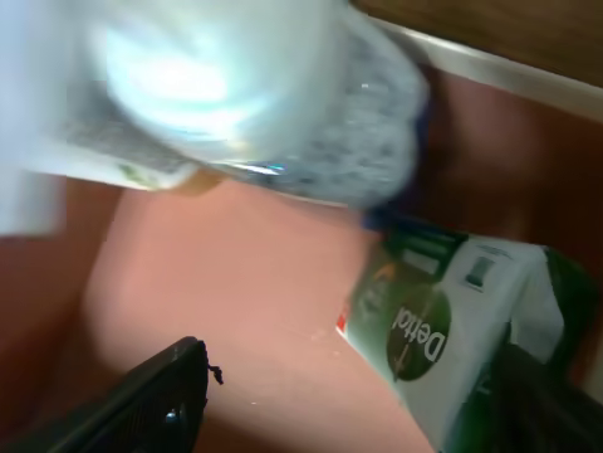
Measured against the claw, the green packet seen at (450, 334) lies right.
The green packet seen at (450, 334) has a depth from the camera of 4 inches.
